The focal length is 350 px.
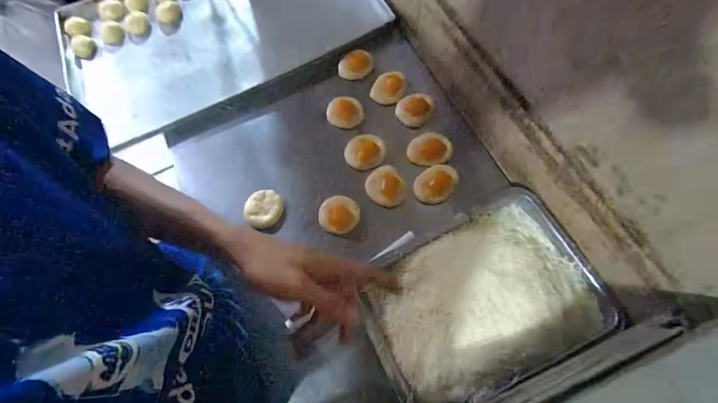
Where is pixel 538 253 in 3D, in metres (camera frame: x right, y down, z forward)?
(0.274, 0.080, 0.537)

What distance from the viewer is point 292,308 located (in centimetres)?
54.9

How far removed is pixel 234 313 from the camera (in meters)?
0.490

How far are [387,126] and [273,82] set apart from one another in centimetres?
26.2

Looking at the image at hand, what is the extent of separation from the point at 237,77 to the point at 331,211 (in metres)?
0.406

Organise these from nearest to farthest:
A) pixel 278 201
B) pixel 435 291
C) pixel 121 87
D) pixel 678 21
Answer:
pixel 678 21, pixel 435 291, pixel 278 201, pixel 121 87

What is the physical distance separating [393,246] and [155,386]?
0.386 metres

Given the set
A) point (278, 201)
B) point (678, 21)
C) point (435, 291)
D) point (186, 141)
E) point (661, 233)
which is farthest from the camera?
point (186, 141)

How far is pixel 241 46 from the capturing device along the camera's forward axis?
2.613ft

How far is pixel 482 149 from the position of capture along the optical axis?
0.658 meters

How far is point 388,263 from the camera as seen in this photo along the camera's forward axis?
55.8cm

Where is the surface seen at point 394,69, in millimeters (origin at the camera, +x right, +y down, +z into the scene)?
(73, -268, 715)

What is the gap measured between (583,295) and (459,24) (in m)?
0.482

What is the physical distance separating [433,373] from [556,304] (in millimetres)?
202

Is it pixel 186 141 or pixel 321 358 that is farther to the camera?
pixel 186 141

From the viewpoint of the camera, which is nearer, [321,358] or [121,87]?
[321,358]

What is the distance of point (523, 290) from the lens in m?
0.506

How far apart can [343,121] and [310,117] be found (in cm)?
7.2

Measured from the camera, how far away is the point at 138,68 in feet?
2.711

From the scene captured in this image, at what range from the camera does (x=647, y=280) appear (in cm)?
45.5

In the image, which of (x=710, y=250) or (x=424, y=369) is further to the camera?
(x=424, y=369)

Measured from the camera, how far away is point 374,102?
715 mm

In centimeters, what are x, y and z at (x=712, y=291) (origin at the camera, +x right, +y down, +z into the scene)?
(38.5, 9.9, 39.0)
